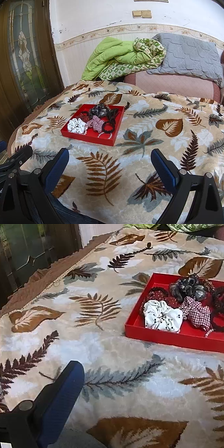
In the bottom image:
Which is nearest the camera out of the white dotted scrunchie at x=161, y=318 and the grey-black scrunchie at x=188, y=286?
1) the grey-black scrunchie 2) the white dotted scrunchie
2)
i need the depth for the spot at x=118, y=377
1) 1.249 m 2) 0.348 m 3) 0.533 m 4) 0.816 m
2)
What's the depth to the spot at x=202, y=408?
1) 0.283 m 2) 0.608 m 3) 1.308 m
1)
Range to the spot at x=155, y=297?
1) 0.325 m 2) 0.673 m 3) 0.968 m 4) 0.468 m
4)
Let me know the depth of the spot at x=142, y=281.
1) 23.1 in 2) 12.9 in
1)
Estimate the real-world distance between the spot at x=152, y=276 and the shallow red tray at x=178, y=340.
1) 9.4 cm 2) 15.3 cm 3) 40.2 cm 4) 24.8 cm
4)
